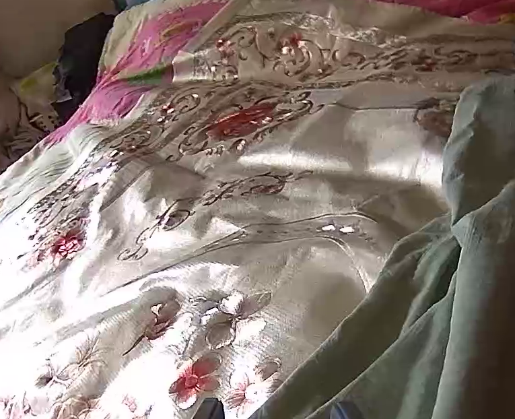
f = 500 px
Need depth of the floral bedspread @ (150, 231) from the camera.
I'd say 19.7 in.
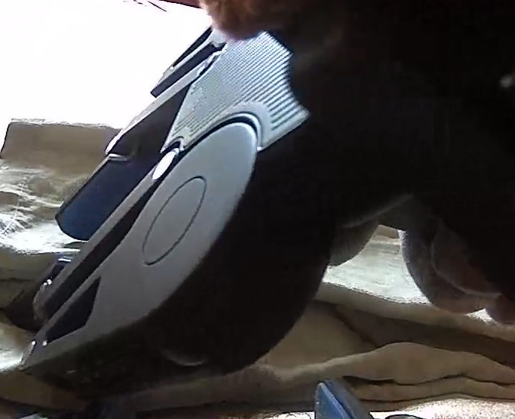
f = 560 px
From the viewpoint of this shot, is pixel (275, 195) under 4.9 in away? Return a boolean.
True
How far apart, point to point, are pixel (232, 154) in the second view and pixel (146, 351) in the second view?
It's about 1.4 in.
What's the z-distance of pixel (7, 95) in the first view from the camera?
Looks like 74.0 in.
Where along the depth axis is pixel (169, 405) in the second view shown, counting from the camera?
Around 6.1 in.
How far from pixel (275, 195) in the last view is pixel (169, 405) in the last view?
Around 3.9 in.
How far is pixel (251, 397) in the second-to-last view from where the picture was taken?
10.1 in from the camera.
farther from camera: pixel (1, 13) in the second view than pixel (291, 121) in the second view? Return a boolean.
True
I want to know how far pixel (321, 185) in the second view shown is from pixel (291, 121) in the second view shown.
They're about 0.4 in apart.
